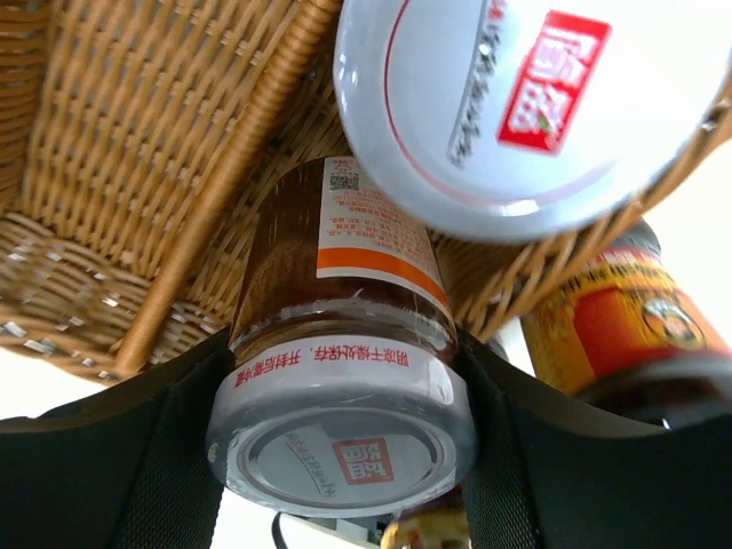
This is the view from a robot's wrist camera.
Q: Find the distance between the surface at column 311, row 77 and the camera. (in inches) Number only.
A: 6.4
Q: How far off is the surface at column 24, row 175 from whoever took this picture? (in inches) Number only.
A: 7.7
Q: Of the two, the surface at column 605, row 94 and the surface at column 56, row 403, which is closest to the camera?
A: surface at column 605, row 94
